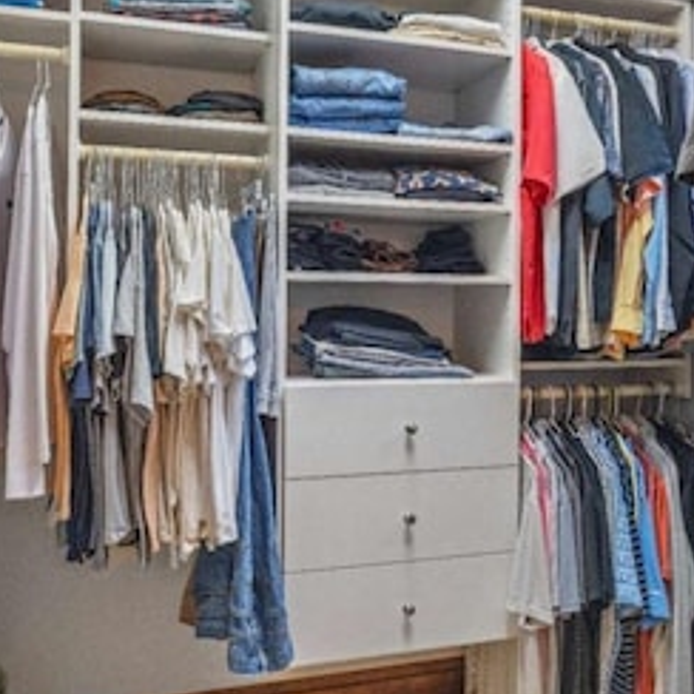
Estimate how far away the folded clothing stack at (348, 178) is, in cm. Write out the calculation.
Endpoints: (287, 175), (395, 182)
Real size ≈ 28.5 cm
Apparent size = √((395 - 287)² + (182 - 175)²) = 108 px
Focal length ≈ 770 px
Depth = focal length × real size / apparent size = 770 × 28.5 / 108 = 203.2 cm
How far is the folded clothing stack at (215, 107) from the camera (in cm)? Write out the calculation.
Endpoints: (168, 107), (263, 113)
Real size ≈ 24.9 cm
Apparent size = √((263 - 168)² + (113 - 107)²) = 95 px
Depth = focal length × real size / apparent size = 770 × 24.9 / 95 = 201.8 cm
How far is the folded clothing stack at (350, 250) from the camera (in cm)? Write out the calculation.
Endpoints: (286, 249), (412, 253)
Real size ≈ 34.4 cm
Apparent size = √((412 - 286)² + (253 - 249)²) = 126 px
Depth = focal length × real size / apparent size = 770 × 34.4 / 126 = 210.2 cm
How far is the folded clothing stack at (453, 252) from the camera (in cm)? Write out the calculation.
Endpoints: (412, 253), (478, 253)
Real size ≈ 19.1 cm
Apparent size = 478 - 412 = 66 px
Depth = focal length × real size / apparent size = 770 × 19.1 / 66 = 222.8 cm
